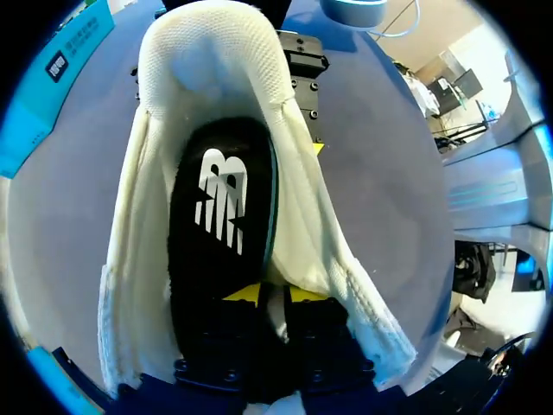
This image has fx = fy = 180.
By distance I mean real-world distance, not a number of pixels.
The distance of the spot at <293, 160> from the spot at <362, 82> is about 230 mm.
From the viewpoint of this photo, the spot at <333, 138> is 163 mm away.
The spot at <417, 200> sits 183 mm from the camera.
